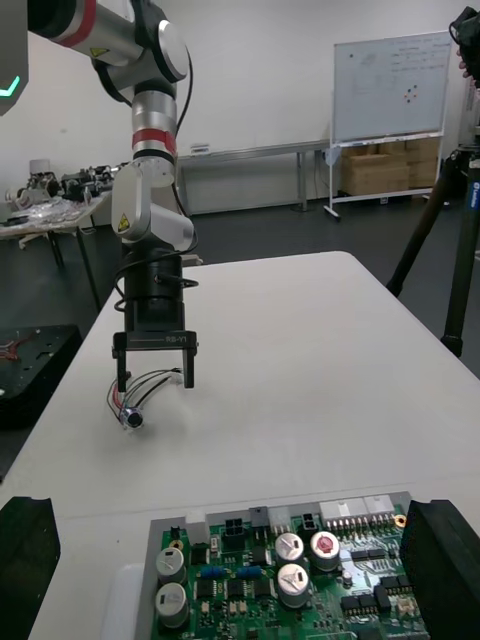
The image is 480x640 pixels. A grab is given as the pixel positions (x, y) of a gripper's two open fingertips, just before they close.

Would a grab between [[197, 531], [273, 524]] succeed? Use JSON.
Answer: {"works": false, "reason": "blocked"}

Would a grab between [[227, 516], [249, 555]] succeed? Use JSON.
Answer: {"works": true}

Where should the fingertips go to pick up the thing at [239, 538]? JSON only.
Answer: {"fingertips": [[230, 502], [239, 576]]}

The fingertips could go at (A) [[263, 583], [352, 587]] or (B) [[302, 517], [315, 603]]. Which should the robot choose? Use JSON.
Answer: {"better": "A", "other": "blocked"}

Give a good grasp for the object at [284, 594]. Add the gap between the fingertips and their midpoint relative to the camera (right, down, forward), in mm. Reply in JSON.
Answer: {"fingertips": [[258, 569], [358, 574]], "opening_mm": 61, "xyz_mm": [45, 156, 241]}

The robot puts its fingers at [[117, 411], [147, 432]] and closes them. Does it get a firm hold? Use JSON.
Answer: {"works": true}

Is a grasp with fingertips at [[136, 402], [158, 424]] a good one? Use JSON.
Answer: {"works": false, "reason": "misses"}

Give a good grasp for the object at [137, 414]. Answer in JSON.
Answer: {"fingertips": [[118, 428], [144, 414]]}

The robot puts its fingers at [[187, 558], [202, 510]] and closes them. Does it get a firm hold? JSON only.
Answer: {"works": true}

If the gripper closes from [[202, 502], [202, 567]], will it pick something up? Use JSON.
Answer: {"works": true}

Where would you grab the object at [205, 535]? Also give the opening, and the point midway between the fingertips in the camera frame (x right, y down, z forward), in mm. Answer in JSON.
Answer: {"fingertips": [[164, 536], [234, 528]], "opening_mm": 49, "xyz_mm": [-24, 146, 270]}

